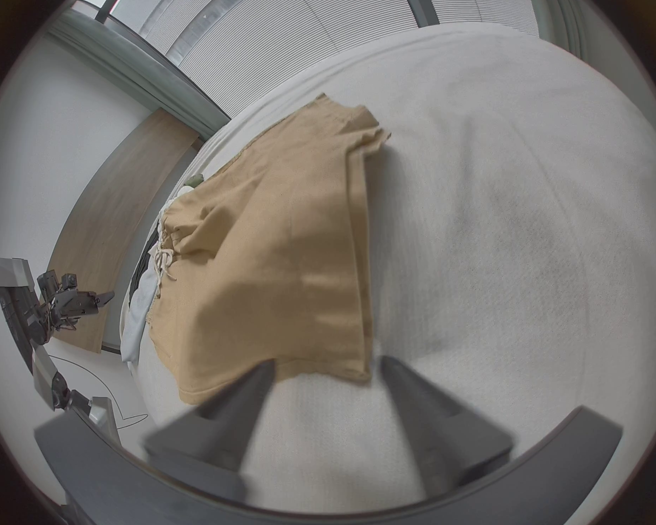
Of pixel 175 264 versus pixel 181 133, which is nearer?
pixel 175 264

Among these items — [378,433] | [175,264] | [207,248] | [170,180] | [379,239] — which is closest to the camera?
[378,433]

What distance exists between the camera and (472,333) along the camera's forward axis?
0.206 feet

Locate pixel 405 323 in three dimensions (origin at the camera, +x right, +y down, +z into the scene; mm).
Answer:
(36, 28, 79)

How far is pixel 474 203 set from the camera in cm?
8.0

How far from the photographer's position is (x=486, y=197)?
76 mm

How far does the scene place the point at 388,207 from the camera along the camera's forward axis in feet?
0.349

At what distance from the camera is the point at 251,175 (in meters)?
0.235

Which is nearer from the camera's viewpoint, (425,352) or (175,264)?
(425,352)

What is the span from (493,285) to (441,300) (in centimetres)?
2.6

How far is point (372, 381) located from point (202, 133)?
1659mm

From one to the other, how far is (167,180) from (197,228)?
120.8cm

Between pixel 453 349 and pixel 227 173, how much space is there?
1.170 feet

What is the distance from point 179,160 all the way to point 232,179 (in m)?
1.247

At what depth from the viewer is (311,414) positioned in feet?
0.276

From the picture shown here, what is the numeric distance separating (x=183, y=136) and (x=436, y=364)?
164.8 cm

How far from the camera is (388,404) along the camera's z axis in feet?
0.225

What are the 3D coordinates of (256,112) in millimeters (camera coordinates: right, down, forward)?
(-242, -514, 501)

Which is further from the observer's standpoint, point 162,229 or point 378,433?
point 162,229

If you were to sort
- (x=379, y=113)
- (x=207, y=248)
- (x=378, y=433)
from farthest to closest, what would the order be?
(x=207, y=248) > (x=379, y=113) > (x=378, y=433)

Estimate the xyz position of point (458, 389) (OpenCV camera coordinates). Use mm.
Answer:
(55, 53, 57)

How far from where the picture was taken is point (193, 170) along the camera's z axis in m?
0.699

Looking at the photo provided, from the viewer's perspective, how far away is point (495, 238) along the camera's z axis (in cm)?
6.9
